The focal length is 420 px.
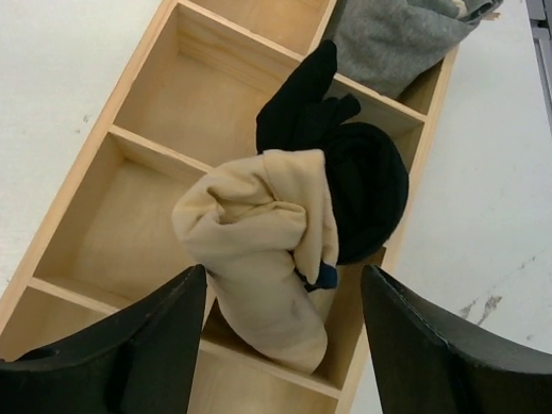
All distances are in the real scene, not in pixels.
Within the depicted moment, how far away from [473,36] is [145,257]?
0.281 m

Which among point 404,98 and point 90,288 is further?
point 404,98

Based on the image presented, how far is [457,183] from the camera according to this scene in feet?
0.938

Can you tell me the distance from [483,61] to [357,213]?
0.693ft

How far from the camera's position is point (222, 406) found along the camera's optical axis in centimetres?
22.8

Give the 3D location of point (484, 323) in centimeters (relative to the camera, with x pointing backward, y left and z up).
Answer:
(-27.5, -13.9, -7.7)

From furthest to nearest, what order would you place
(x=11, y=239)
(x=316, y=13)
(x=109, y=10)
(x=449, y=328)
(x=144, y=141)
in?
(x=316, y=13) > (x=109, y=10) > (x=11, y=239) > (x=144, y=141) > (x=449, y=328)

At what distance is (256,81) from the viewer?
250mm

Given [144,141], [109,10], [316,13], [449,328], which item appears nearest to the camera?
[449,328]

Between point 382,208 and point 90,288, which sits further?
point 90,288

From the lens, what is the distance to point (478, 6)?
0.205m

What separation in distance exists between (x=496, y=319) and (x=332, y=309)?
0.407 ft

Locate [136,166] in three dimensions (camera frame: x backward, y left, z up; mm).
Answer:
(-235, 78, 23)

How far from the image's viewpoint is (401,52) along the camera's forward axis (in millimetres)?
216

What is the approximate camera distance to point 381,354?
118mm

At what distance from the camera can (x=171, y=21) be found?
211mm

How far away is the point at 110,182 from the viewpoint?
22.6 cm

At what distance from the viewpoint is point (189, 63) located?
9.90 inches

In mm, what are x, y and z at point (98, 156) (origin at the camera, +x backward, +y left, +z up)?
(-192, 81, 23)

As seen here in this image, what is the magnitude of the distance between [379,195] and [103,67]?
17.7 cm

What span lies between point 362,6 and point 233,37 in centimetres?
6.8

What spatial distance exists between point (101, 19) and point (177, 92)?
6.2cm

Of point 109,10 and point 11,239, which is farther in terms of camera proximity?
point 109,10
